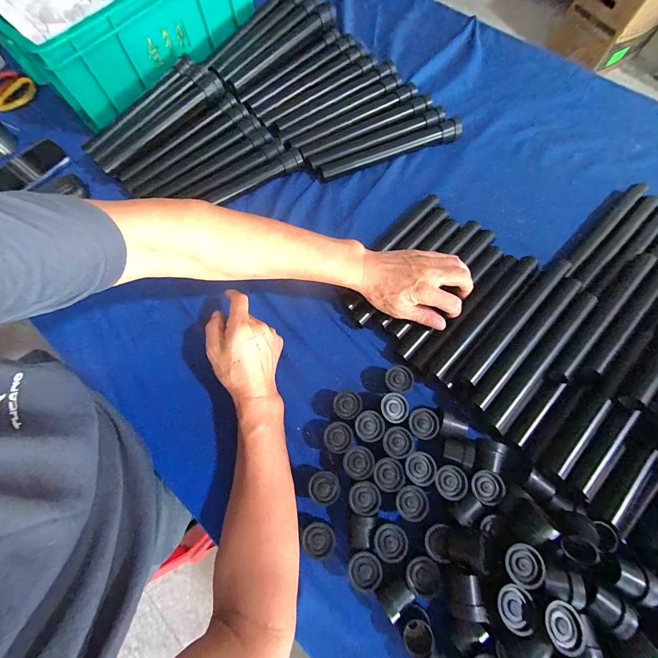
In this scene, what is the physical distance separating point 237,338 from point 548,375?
1.246ft

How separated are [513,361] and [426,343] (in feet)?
0.342

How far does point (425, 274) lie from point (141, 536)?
0.399 m

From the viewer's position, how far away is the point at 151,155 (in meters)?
0.524

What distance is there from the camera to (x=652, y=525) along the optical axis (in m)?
0.323

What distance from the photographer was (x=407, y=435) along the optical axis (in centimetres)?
36.9

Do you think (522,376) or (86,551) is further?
(522,376)

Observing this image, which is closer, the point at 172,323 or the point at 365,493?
the point at 365,493

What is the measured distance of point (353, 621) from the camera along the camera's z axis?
0.334 meters

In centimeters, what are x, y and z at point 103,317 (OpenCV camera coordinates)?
(-33.3, -1.8, 45.6)

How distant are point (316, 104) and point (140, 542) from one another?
2.222 feet

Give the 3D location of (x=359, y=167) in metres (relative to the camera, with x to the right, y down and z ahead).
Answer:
(0.053, -0.274, 0.526)

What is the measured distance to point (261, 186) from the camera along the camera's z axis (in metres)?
0.522

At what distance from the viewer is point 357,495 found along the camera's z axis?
1.138ft

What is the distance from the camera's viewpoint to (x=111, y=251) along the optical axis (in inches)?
10.03

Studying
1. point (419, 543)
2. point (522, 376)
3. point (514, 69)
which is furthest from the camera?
point (514, 69)

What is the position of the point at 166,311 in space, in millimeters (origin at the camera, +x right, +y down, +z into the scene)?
(-243, -27, 462)

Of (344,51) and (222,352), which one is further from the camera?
(344,51)

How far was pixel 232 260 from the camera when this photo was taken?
0.338 metres

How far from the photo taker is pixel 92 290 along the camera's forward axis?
25.6 centimetres

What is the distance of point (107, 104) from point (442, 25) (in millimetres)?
672

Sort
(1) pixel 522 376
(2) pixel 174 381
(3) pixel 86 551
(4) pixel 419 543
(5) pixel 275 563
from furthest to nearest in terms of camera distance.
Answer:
(2) pixel 174 381 → (1) pixel 522 376 → (4) pixel 419 543 → (5) pixel 275 563 → (3) pixel 86 551

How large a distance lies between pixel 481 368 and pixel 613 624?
0.811 ft
